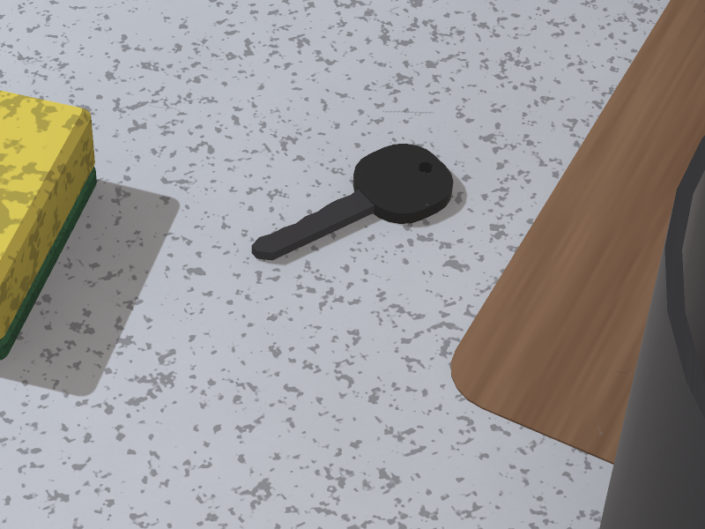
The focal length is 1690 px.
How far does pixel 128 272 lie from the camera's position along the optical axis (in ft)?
1.343

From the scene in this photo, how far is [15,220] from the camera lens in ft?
1.260

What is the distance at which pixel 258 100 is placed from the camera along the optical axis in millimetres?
453

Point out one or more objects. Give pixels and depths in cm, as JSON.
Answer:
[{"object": "key", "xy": [378, 191], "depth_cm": 42.7}]

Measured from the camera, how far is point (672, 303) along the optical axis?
28.2 centimetres

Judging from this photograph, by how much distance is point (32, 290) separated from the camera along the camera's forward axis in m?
0.397

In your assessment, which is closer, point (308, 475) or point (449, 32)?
point (308, 475)

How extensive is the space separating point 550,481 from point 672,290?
0.328ft

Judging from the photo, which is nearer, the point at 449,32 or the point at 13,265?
the point at 13,265

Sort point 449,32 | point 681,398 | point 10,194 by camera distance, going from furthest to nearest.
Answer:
1. point 449,32
2. point 10,194
3. point 681,398

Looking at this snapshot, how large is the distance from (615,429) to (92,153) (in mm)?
144

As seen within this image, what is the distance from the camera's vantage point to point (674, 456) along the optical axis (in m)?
0.282

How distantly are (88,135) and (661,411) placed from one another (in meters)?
0.180

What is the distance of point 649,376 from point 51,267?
16.7cm

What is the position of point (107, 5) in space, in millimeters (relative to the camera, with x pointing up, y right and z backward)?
(73, -69, -477)

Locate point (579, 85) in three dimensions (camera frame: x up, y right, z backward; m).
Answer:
(0.049, 0.062, -0.464)

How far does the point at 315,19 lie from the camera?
1.566ft

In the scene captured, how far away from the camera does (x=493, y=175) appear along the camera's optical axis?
439 millimetres
